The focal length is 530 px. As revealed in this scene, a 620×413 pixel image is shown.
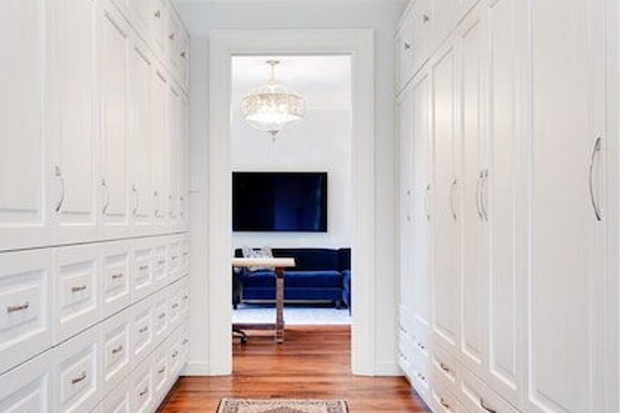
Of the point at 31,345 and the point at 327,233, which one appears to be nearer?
the point at 31,345

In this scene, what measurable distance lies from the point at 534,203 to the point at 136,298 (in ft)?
5.57

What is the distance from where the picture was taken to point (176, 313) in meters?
3.21

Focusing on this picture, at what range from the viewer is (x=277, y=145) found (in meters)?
7.65

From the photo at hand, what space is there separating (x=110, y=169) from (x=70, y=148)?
372 mm

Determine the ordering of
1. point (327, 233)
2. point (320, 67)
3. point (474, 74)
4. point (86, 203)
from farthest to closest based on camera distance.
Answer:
point (327, 233), point (320, 67), point (474, 74), point (86, 203)

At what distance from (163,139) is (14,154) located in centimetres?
163

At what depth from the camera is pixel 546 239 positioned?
1553mm

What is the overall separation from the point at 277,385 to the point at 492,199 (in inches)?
83.2

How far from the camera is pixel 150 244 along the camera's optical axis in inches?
102

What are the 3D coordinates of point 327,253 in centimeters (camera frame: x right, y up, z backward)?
(24, -67, -745)

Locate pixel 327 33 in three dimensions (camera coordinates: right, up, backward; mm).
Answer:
(122, 1217, -3703)

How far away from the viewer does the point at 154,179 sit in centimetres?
268

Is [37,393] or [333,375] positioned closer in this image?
[37,393]

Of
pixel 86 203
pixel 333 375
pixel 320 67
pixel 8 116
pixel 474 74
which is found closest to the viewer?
pixel 8 116

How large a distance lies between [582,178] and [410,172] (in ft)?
6.35

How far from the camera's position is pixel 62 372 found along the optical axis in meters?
1.59

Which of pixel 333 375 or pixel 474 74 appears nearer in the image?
pixel 474 74

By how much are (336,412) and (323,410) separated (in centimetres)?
8

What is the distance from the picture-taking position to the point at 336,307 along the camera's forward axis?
23.5 feet

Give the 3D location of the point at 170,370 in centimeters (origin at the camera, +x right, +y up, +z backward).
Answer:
(-82, -96, -306)

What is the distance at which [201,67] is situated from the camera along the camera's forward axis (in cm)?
369

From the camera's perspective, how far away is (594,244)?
1.31 m
